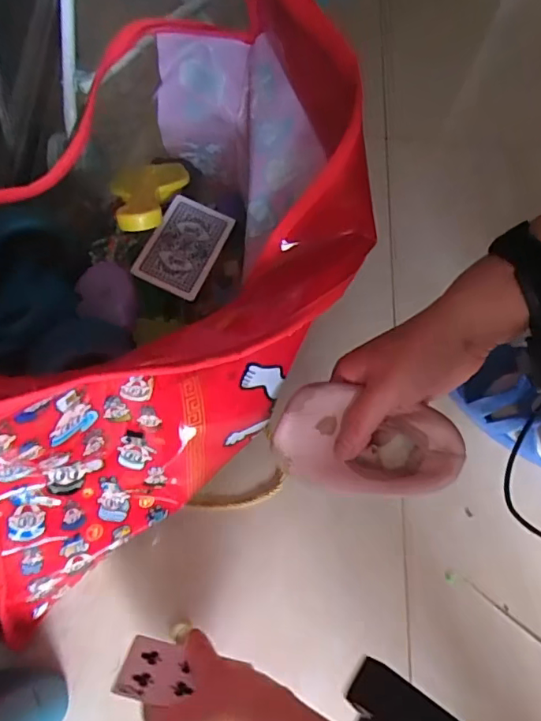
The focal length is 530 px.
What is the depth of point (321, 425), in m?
0.365
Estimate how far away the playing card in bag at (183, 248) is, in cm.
44.3
